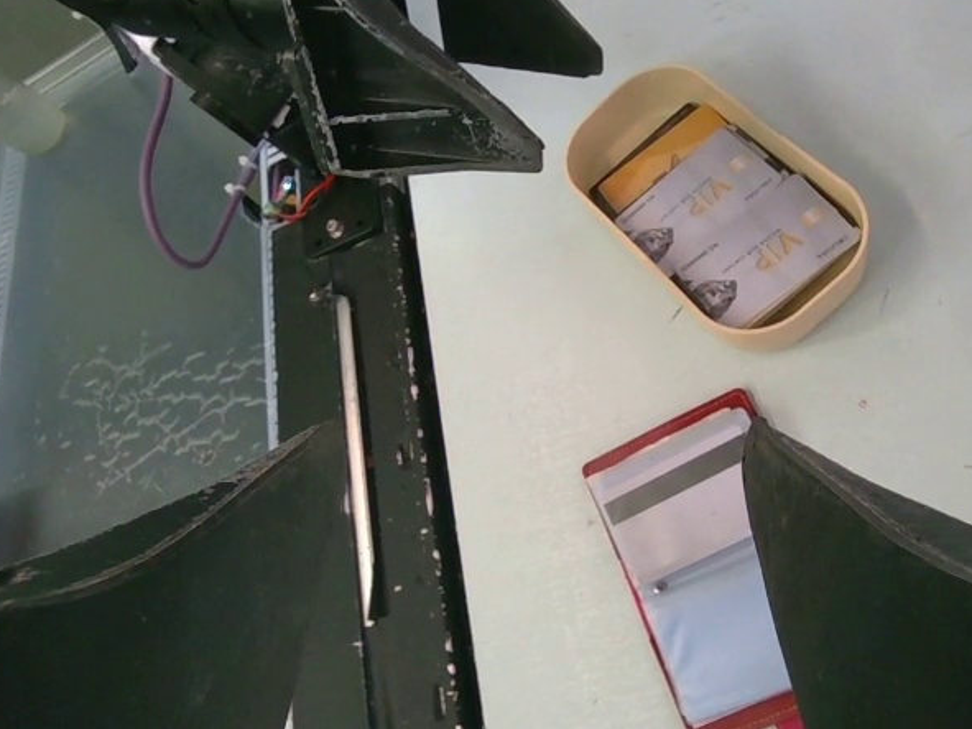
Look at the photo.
How far am I from the holder at <685, 576>, measured at the fingertips?
A) 0.249 metres
B) 0.500 metres

A

